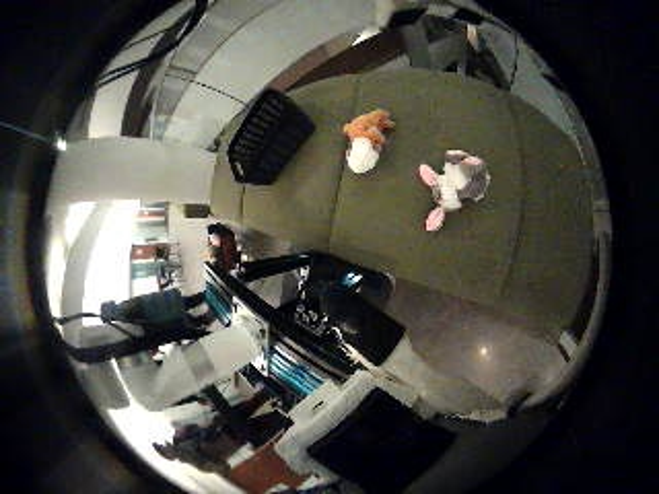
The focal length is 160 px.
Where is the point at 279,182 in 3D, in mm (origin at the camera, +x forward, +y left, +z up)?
(604, 195, 254)

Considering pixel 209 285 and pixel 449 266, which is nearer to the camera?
pixel 449 266

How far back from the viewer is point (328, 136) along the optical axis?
47.8 cm

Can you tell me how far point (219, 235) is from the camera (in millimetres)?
1202

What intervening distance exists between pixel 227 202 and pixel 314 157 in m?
0.682

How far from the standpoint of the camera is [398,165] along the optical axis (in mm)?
378

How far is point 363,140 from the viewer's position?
13.14 inches

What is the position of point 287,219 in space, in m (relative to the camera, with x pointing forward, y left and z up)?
(0.602, 0.154, 0.095)

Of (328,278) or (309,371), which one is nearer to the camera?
(309,371)

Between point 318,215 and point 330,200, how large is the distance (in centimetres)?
6.7

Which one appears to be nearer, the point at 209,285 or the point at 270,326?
the point at 270,326

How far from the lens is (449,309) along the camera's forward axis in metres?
0.676

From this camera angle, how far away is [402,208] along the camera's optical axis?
15.21 inches

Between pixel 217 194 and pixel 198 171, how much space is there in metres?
0.474

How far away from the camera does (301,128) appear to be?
458 millimetres

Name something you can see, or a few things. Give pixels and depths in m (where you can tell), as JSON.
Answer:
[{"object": "black slatted container", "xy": [270, 136], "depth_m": 0.420}, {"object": "olive-green table", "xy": [515, 237]}, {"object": "screen", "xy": [382, 439]}]

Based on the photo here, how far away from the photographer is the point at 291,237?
1.968ft

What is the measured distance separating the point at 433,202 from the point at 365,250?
231 mm
